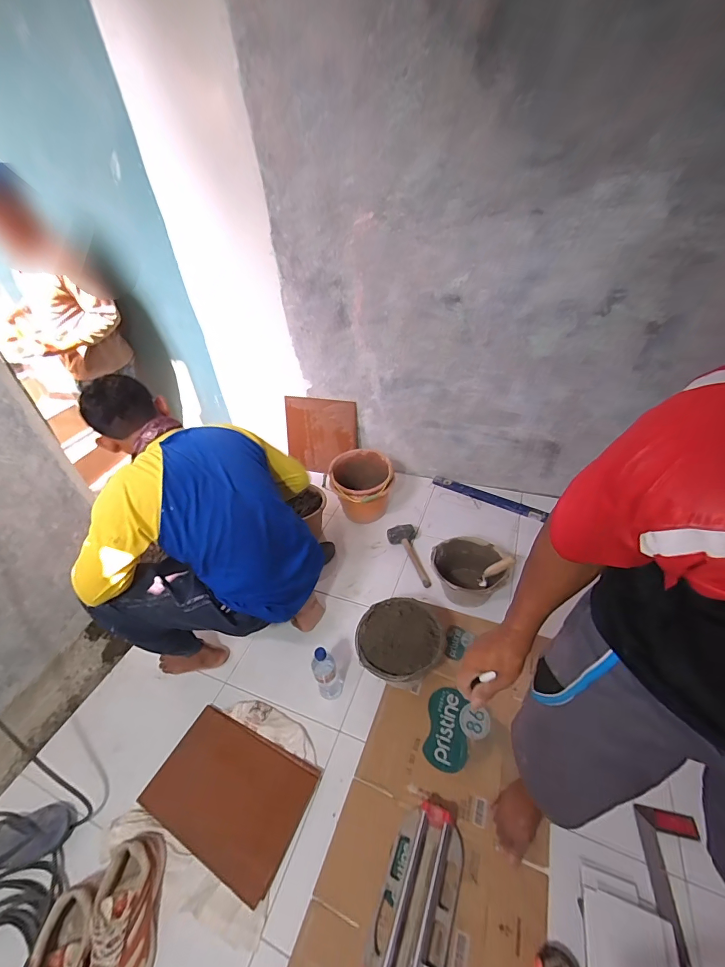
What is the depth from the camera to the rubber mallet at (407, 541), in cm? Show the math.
Edge pixels: (409, 523), (426, 589)
Actual span parallel to the image plane: about 26.6 cm
Span in pixels = sqrt((426 - 409)^2 + (589 - 523)^2) = 68 px
Focal length: about 380 px
Depth = focal length * actual span / span in pixels = 380 * 26.6 / 68 = 148.6 cm
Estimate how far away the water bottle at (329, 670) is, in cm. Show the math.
Edge pixels: (317, 647), (336, 698)
Actual span parallel to the image plane: about 15.5 cm
Span in pixels = sqrt((336 - 317)^2 + (698 - 647)^2) = 54 px
Depth = focal length * actual span / span in pixels = 380 * 15.5 / 54 = 109.1 cm
